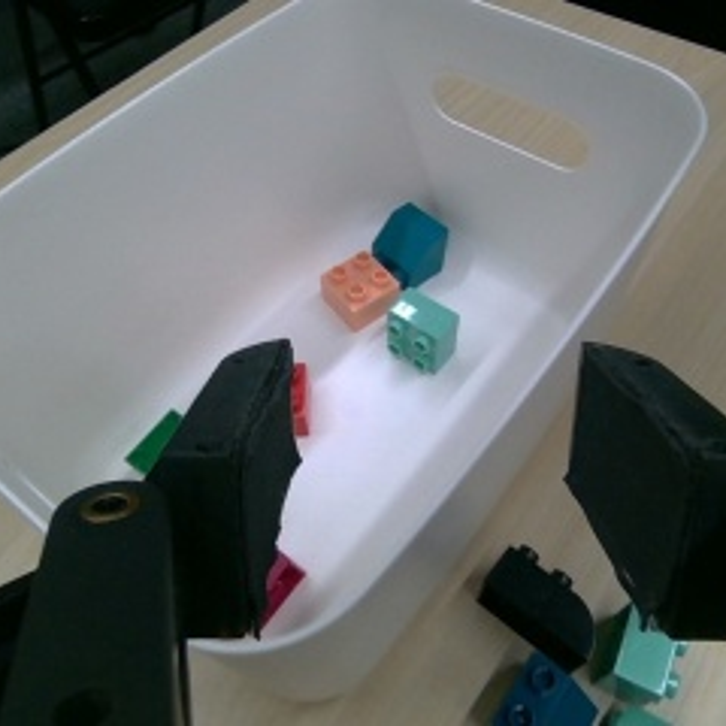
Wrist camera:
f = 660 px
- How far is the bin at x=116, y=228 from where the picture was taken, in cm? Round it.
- 27 centimetres.
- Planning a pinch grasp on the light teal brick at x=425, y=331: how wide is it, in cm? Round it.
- 4 centimetres.
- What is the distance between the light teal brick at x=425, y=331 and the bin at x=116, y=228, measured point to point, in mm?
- 146 millimetres.
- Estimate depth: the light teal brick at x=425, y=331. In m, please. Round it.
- 0.32 metres.
